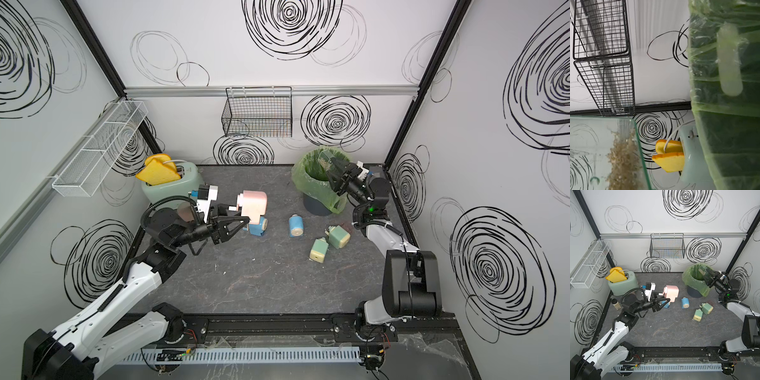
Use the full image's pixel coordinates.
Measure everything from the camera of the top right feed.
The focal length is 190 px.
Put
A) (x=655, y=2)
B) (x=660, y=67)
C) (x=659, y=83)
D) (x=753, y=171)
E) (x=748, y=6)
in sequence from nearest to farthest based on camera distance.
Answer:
1. (x=753, y=171)
2. (x=748, y=6)
3. (x=655, y=2)
4. (x=660, y=67)
5. (x=659, y=83)

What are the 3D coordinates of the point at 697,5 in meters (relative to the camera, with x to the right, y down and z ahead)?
(0.026, -0.075, 0.191)

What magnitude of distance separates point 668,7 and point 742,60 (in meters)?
0.312

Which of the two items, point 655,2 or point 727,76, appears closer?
point 727,76

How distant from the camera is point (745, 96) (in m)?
0.200

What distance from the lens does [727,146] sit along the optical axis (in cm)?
17.5

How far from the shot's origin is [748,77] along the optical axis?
207 mm

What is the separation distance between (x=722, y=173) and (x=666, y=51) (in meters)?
0.493

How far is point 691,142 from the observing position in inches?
25.34

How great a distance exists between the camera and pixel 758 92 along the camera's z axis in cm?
20.2

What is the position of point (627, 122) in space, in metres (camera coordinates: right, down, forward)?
(-0.024, 0.017, 0.123)

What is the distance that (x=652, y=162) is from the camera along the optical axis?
88.3 centimetres

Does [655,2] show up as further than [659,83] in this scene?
No

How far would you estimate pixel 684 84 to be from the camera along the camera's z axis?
2.702 feet

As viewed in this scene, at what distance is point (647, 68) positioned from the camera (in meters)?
0.675

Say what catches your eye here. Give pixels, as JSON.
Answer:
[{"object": "shavings", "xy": [620, 188]}, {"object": "clear tray", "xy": [589, 179]}]

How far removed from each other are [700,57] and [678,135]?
55.5 cm

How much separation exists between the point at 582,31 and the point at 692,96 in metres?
0.326
